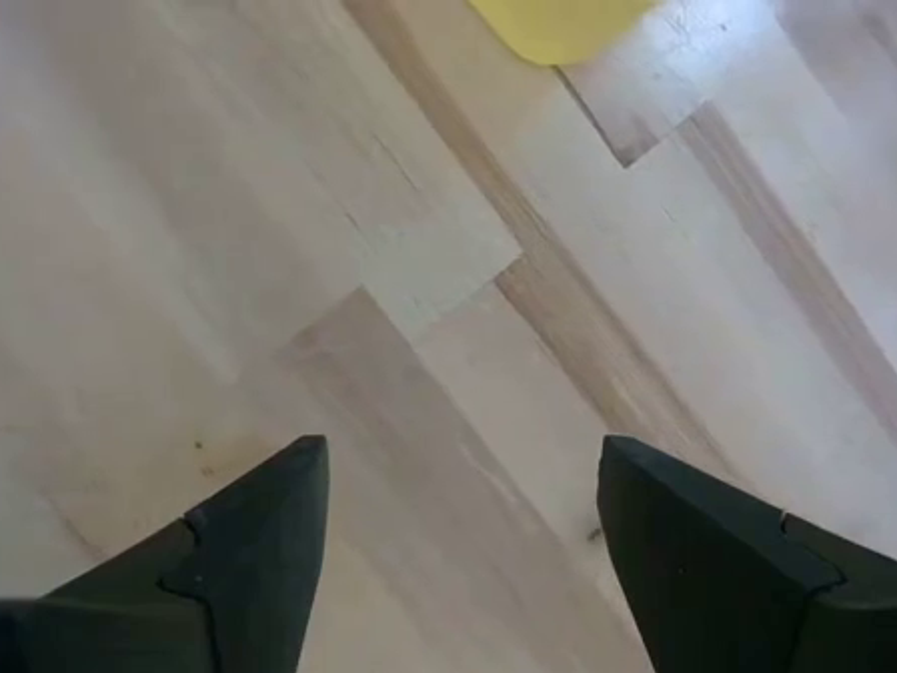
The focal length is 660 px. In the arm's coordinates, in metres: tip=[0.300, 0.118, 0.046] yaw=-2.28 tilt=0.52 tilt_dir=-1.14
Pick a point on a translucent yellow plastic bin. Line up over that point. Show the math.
Translucent yellow plastic bin: at (559, 31)
Going straight down, the gripper lands at: (402, 458)
Gap right in the image: about 0.049 m
Gap up in the image: about 0.126 m
Image right, in the arm's axes = (cos(yaw), sin(yaw)) = (cos(-2.28), sin(-2.28)) = (-0.651, -0.759)
Image up, in the arm's axes = (-sin(yaw), cos(yaw)) = (0.759, -0.651)
Move = gap right * image right + gap up * image up = 0.049 * (-0.651, -0.759) + 0.126 * (0.759, -0.651) = (0.064, -0.119) m
Goal = tip + move = (0.300, 0.118) + (0.064, -0.119) = (0.364, -0.001) m
Distance to move = sqrt(0.064^2 + (-0.119)^2) = 0.135 m
Lined up to begin with (within 0.02 m)? 0.135 >= 0.02, so no
